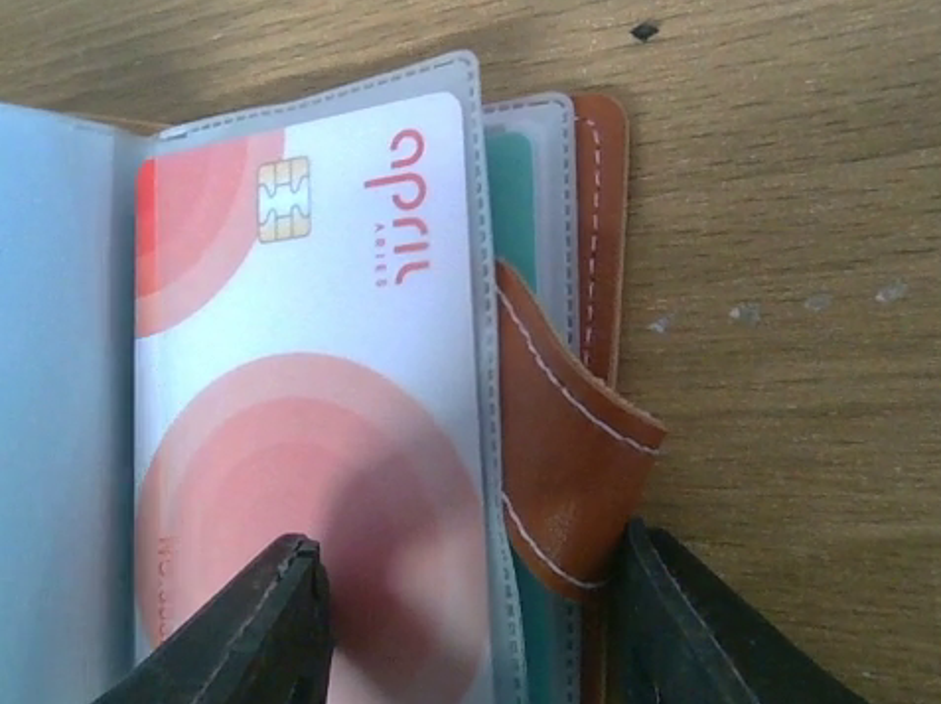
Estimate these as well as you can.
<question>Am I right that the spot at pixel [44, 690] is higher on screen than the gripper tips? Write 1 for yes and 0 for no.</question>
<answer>0</answer>
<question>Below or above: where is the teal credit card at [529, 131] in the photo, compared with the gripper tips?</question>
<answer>above</answer>
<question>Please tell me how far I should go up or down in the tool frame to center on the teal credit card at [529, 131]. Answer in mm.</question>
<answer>up by 48 millimeters</answer>
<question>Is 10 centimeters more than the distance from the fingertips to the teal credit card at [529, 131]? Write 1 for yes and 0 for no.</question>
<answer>1</answer>
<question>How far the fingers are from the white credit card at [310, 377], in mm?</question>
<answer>roughly 33 millimeters</answer>
